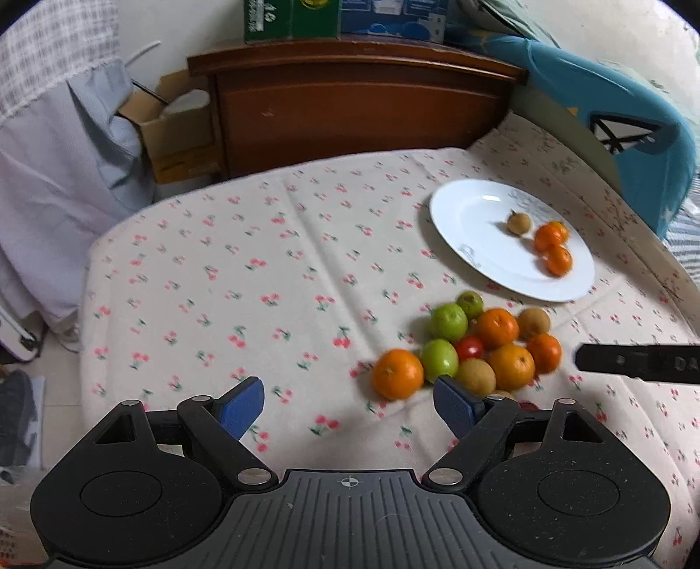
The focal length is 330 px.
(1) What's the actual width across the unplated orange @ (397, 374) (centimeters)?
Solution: 3.2 centimeters.
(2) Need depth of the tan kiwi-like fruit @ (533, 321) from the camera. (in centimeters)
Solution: 23.1 centimeters.
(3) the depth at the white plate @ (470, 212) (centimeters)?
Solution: 34.8 centimeters.
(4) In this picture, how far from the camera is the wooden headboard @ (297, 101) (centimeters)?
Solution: 36.4 centimeters.
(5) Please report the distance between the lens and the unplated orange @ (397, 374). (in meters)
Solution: 0.194 meters.
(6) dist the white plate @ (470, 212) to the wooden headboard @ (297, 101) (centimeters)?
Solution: 26.0 centimeters.
